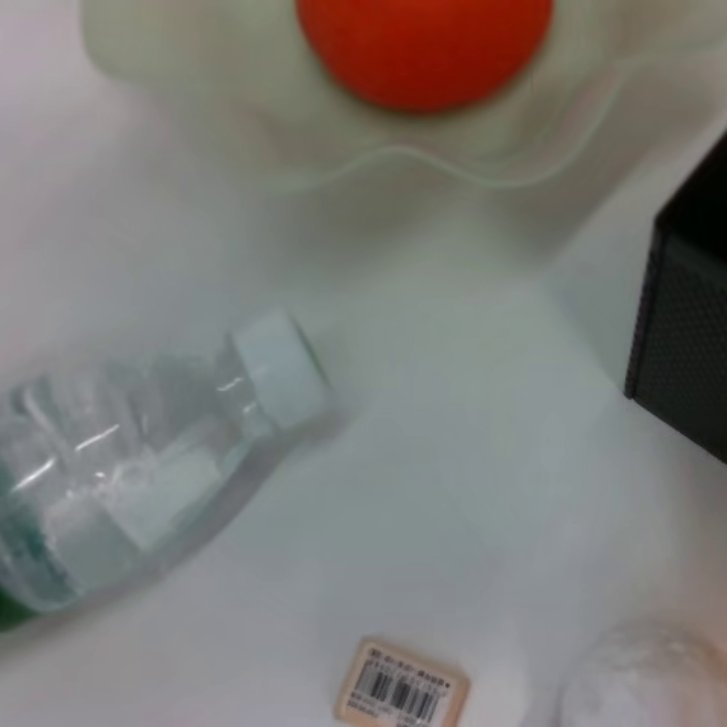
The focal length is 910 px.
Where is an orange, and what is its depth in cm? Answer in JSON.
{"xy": [423, 47], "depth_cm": 28.6}
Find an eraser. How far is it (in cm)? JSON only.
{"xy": [399, 685], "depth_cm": 24.6}
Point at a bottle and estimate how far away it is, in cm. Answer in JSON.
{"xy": [114, 486], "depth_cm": 25.5}
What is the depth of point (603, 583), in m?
0.259
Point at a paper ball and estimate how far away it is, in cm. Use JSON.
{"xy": [659, 682], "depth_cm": 24.8}
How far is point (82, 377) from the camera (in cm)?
27.4
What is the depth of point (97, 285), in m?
0.315
